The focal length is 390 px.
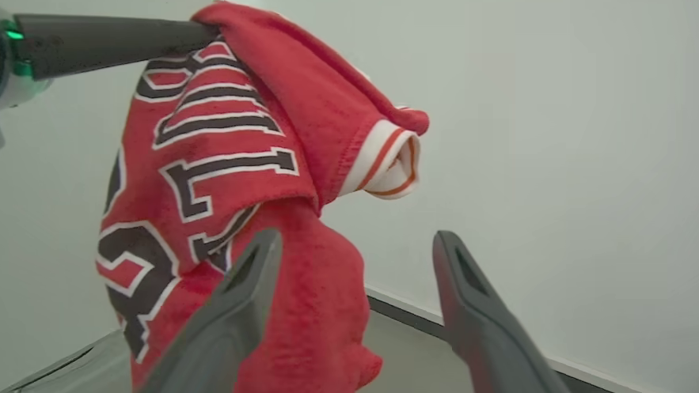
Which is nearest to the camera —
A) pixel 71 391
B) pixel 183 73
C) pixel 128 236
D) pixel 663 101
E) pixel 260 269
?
pixel 260 269

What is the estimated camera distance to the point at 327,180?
177 millimetres

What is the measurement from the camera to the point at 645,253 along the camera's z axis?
1.928ft

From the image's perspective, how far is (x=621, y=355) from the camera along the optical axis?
64.6cm

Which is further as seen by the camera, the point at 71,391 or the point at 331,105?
the point at 71,391

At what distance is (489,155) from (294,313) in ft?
2.072

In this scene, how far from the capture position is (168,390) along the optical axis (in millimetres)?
62

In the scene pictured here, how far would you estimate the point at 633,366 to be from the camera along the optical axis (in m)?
0.637

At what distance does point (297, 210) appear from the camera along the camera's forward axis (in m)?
0.170

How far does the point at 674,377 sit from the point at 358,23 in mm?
879

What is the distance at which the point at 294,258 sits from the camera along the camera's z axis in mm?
168

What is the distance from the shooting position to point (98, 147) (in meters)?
0.747

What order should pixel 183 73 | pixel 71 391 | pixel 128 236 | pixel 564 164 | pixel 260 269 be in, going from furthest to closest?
pixel 71 391 → pixel 564 164 → pixel 183 73 → pixel 128 236 → pixel 260 269

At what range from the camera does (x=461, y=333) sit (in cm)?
8.2

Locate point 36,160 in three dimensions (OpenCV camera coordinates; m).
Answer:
(-0.529, -0.062, 0.657)

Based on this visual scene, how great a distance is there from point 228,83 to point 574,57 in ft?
1.963

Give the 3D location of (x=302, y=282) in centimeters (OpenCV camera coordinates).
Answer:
(-2.1, 3.8, 16.8)

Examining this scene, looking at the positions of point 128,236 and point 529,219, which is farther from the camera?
point 529,219

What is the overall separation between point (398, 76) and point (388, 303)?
0.544m

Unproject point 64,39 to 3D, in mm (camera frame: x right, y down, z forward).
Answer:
(-114, -63, 157)

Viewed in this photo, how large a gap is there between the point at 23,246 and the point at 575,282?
3.236ft

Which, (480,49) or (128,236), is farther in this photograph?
(480,49)

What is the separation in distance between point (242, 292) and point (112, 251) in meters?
0.107
